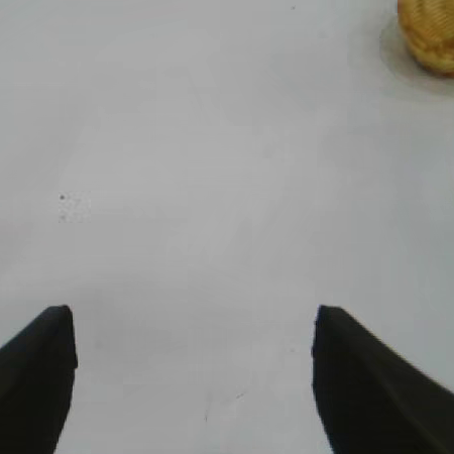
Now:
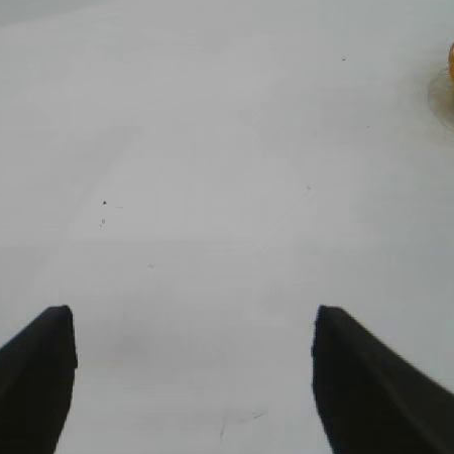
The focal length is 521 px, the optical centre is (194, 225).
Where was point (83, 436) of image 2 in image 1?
[71, 436]
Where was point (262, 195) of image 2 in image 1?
[224, 168]
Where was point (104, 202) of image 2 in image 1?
[63, 193]
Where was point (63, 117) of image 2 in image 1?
[8, 107]
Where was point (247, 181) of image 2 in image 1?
[208, 155]
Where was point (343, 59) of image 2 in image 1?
[292, 16]
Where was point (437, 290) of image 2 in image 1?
[404, 246]
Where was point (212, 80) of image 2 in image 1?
[160, 51]
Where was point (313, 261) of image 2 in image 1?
[281, 231]
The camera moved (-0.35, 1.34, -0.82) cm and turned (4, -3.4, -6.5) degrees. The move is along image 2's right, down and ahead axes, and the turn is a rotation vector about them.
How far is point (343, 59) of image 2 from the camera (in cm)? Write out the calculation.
Same point in image 1: (292, 16)
Lens distortion: small
Without the rotation = (292, 16) rotated by (-4, 3.4, 6.5) degrees = (342, 68)
Disparity in y = 68 - 59 = 9 px, too small to triangulate
Depth ≈ 53.6 cm
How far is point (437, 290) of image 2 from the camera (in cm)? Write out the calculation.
Same point in image 1: (404, 246)
Lens distortion: small
Without the rotation = (404, 246) rotated by (-4, 3.4, 6.5) degrees = (436, 310)
Disparity in y = 310 - 290 = 20 px
Pixels from centre = 310 - 225 = 85 px
Depth = (focal length · move down - pixels from centre · move ahead) / disparity = (521 · 1.34 - 85 · (-0.82)) / 20 = (698.14 - (-69.7)) / 20 = 767.84 / 20 = 38.4 cm
